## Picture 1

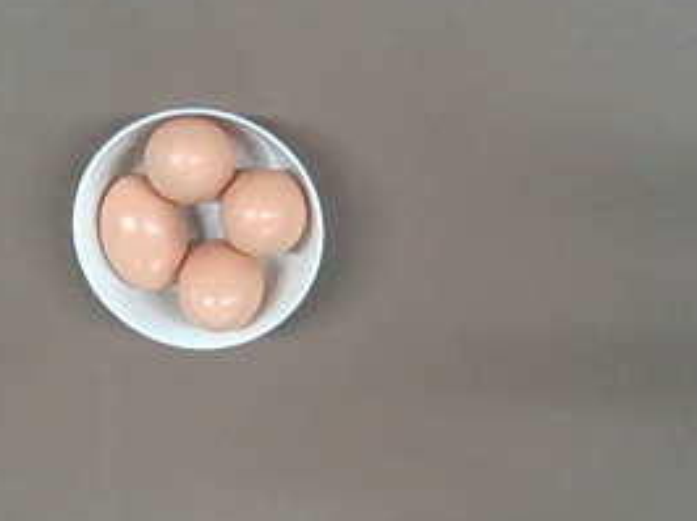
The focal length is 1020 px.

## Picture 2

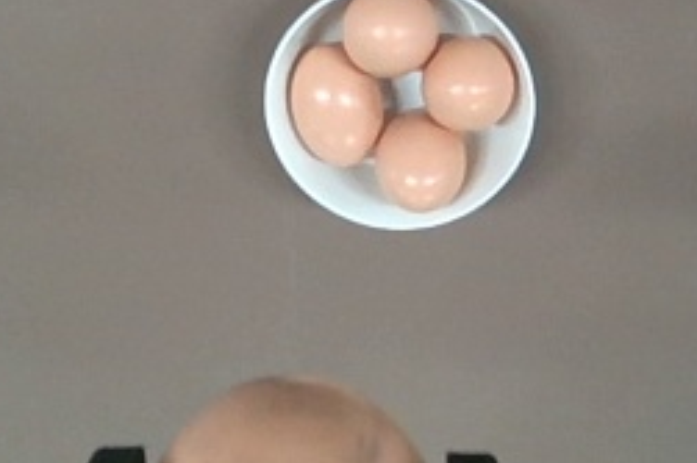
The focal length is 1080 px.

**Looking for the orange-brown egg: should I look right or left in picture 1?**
left

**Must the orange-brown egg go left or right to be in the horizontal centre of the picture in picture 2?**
left

